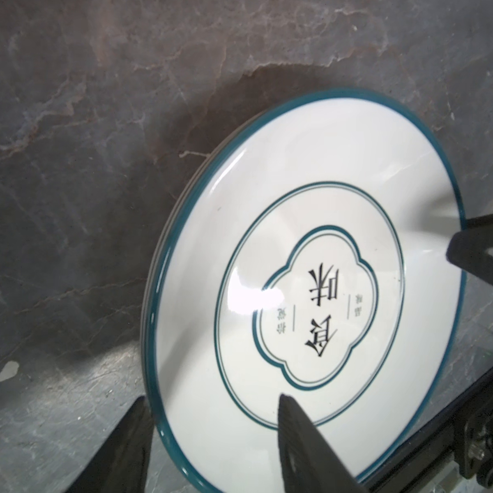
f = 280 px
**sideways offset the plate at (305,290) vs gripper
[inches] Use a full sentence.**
The side offset from the fingertips to the plate at (305,290) works out to 2.0 inches to the right.

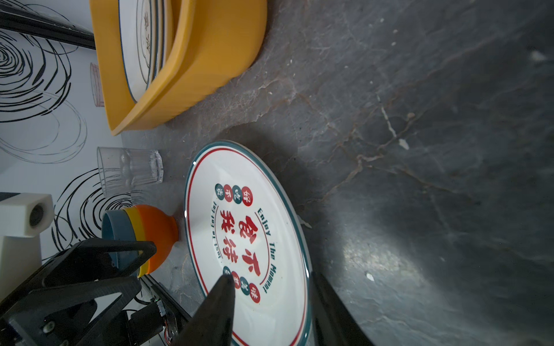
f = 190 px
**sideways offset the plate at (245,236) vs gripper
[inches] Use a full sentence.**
The side offset from the fingertips to the plate at (245,236) works out to 0.9 inches to the left.

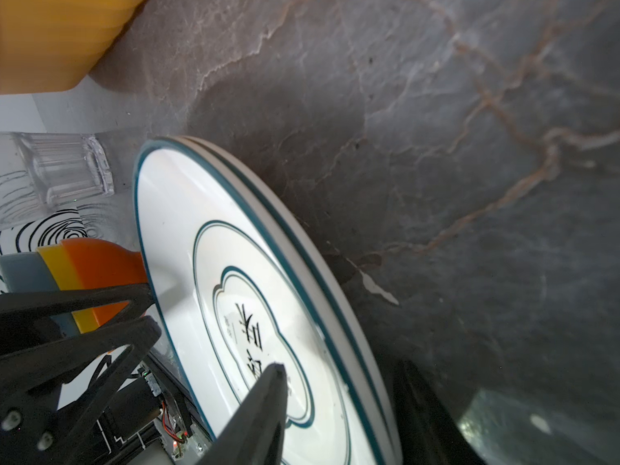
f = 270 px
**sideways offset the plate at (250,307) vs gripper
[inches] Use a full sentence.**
The side offset from the fingertips to the plate at (250,307) works out to 1.7 inches to the left.

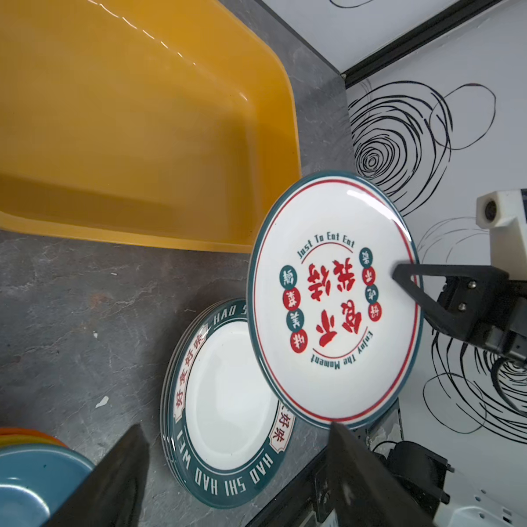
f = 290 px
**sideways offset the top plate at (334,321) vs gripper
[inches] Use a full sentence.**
The side offset from the fingertips to the top plate at (334,321) works out to 3.4 inches to the right.

